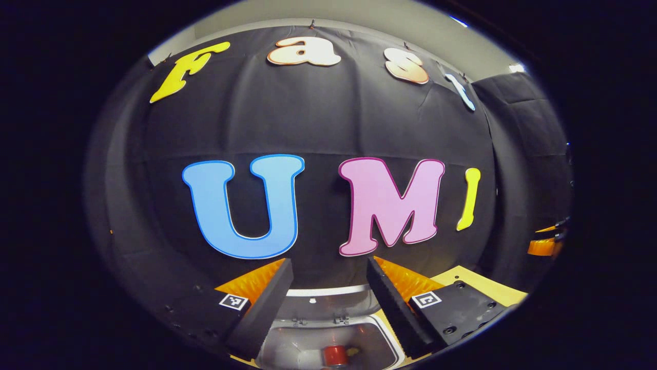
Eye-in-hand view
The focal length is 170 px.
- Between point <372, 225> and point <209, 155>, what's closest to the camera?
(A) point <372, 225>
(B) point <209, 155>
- (B)
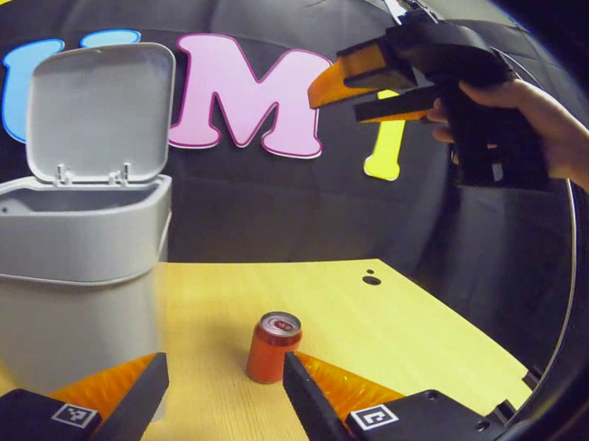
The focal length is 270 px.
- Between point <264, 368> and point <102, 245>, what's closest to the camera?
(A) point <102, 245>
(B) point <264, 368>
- (A)
